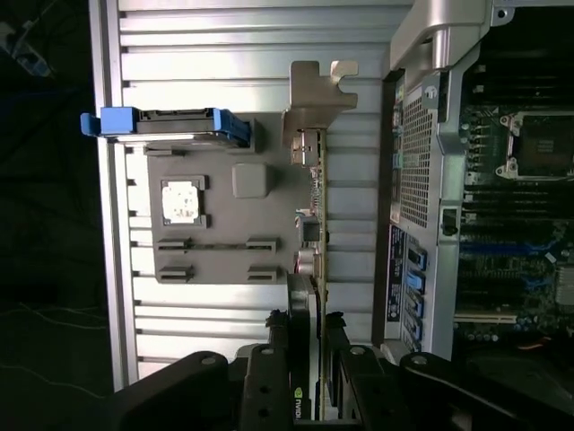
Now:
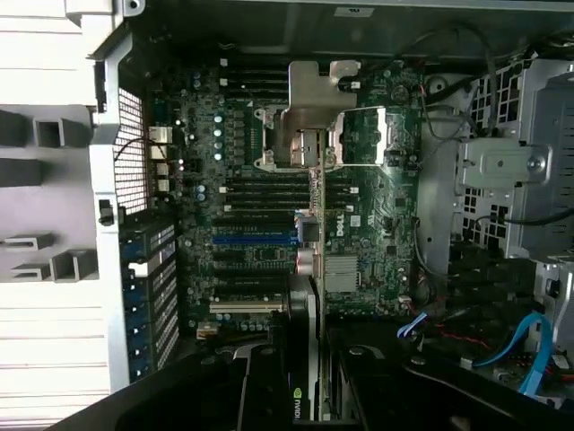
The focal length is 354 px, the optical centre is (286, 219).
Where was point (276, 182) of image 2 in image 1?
[515, 190]
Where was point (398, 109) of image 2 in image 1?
out of view
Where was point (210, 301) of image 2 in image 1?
hidden
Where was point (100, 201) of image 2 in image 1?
[446, 211]
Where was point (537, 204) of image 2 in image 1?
out of view
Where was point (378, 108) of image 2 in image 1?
out of view
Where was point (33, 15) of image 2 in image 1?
[280, 28]
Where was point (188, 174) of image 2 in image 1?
hidden
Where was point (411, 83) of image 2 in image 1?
out of view
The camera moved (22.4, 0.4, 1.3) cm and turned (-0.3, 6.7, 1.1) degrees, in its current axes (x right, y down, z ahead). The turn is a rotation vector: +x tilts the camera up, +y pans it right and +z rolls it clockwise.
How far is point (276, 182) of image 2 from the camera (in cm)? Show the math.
In image 1: (515, 190)
Lens distortion: small
Corrected for the turn = (515, 190) rotated by (0.3, -6.7, -1.1) degrees = (460, 186)
Parallax in x = 460 − 276 = 184 px
Pixels from centre = 460 − 286 = 174 px
Depth = (focal length × move right − pixels from centre × move ahead) / parallax = (354 × 22.4 − 174 × 1.3) / 184 = (7929.6 − 226.2) / 184 = 7703.4 / 184 = 41.9 cm
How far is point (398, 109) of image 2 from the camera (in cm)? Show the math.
In image 1: out of view, so can't triangulate
Depth ≈ 40.6 cm
